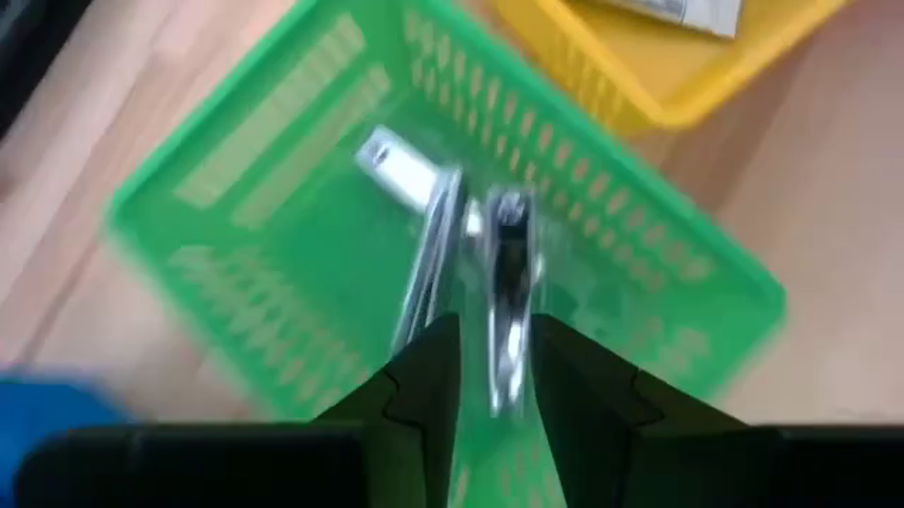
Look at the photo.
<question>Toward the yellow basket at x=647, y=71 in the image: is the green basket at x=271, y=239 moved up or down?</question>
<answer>up</answer>
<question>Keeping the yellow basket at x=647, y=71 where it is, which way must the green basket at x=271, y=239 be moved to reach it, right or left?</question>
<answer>right</answer>
